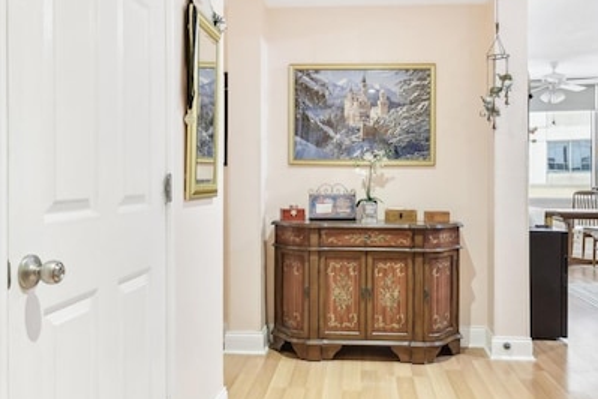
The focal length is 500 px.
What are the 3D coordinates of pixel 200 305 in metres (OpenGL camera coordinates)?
(-0.42, -0.46, -2.24)

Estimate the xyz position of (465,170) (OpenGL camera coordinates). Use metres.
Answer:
(1.27, 0.22, -3.71)

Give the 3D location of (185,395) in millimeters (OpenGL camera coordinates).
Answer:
(-451, -785, -2078)

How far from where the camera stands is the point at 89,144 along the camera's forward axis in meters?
1.33

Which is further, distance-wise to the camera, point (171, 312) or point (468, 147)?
point (468, 147)

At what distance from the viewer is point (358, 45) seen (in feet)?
12.5

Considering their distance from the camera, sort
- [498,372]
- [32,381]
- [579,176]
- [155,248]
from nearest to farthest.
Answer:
[32,381], [155,248], [498,372], [579,176]

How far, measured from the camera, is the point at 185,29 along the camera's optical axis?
6.55 feet

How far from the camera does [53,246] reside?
3.88ft

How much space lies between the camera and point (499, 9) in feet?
11.2

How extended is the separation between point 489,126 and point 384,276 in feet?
4.49

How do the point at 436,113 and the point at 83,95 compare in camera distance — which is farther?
the point at 436,113

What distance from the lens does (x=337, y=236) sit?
134 inches

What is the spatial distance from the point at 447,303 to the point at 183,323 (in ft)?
6.66

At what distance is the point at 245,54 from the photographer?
360 cm

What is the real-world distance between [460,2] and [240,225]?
233 centimetres

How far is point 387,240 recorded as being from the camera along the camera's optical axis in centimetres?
335

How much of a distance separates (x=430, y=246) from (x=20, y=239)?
2.69 metres

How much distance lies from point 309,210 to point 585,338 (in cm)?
239

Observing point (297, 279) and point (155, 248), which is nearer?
point (155, 248)

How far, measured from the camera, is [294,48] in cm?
386

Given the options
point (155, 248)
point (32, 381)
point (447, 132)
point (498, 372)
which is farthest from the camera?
point (447, 132)

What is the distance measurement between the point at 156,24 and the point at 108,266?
2.76ft
